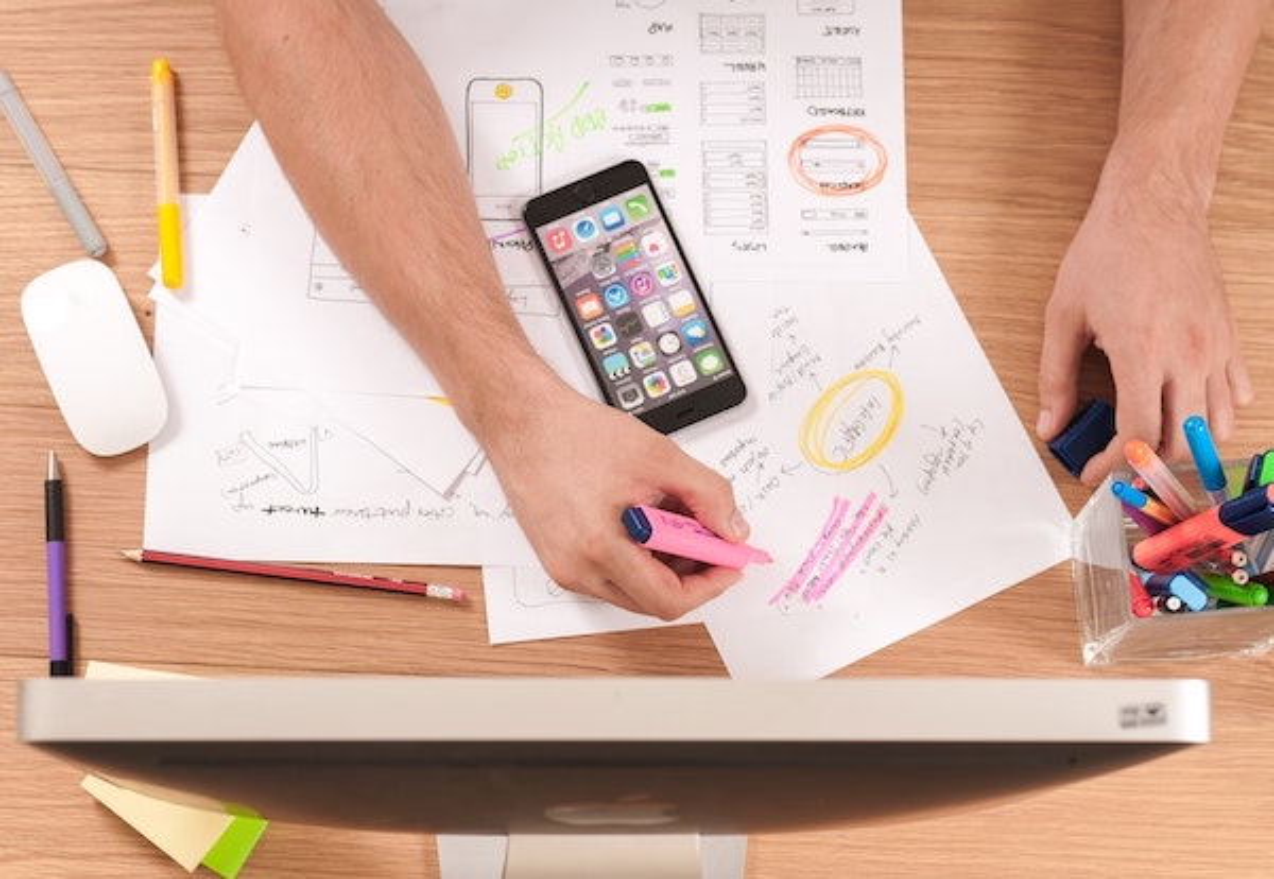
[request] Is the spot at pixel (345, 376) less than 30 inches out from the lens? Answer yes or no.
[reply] No.
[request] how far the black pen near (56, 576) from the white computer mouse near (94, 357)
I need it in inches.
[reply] 4.7 inches.
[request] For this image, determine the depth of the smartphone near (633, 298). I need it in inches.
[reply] 45.7 inches.
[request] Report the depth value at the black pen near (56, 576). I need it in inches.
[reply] 44.3 inches.
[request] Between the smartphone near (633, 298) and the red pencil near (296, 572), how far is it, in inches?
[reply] 9.2 inches.
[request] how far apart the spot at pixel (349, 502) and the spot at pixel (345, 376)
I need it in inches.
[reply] 2.7 inches.
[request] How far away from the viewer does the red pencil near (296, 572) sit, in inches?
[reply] 44.5 inches.
